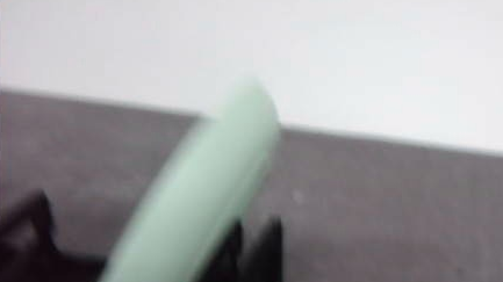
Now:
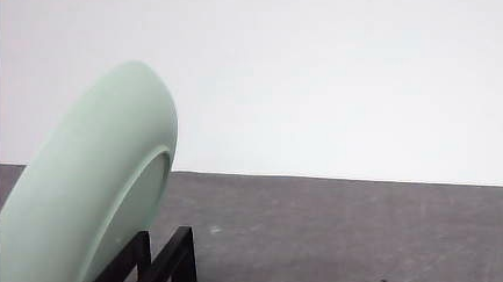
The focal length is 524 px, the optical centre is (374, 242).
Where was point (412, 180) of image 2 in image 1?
[499, 151]
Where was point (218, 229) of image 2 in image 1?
[302, 196]
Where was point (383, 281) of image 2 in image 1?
[459, 272]
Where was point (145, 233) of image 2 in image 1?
[238, 220]
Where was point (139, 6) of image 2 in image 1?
out of view
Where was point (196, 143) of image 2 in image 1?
[285, 98]
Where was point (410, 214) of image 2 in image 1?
[493, 193]
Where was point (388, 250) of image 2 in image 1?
[466, 235]
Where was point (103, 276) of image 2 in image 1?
[202, 275]
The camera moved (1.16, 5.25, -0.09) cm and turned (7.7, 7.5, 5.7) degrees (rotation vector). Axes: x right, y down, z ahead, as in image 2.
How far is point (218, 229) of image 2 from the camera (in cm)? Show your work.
Same point in image 1: (302, 196)
Lens distortion: small
Corrected for the turn = (302, 196) rotated by (-7.7, -7.5, -5.7) degrees = (230, 277)
Shift in y = 277 − 229 = 48 px
Pixels from centre = 277 − 242 = 35 px
Depth = (focal length × move down − pixels from centre × move ahead) / shift = (524 × 5.25 − 35 × (-0.09)) / 48 = (2751 − (-3.15)) / 48 = 2754.15 / 48 = 57.4 cm
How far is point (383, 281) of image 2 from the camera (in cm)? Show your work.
Same point in image 1: (459, 272)
Lens distortion: small
Corrected for the turn = (459, 272) rotated by (-7.7, -7.5, -5.7) degrees = (397, 337)
Shift in y = 337 − 281 = 56 px
Pixels from centre = 337 − 242 = 95 px
Depth = (focal length × move down − pixels from centre × move ahead) / shift = (524 × 5.25 − 95 × (-0.09)) / 56 = (2751 − (-8.55)) / 56 = 2759.55 / 56 = 49.3 cm
